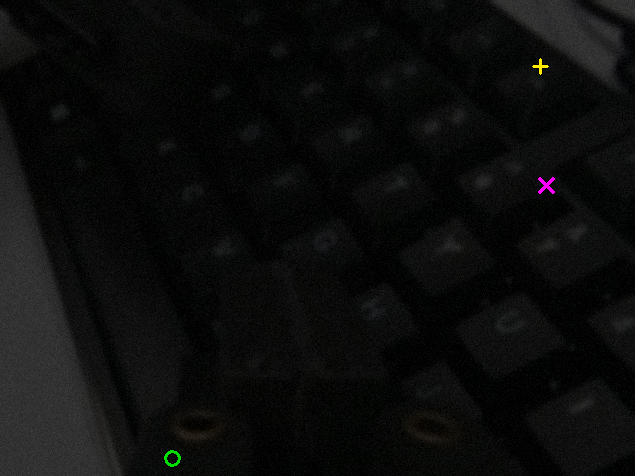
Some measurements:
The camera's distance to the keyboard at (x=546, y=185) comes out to 14 centimetres.
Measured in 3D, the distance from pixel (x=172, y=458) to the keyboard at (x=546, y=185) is 10 centimetres.
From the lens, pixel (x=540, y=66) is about 16 centimetres away.
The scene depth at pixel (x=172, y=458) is 6 centimetres.
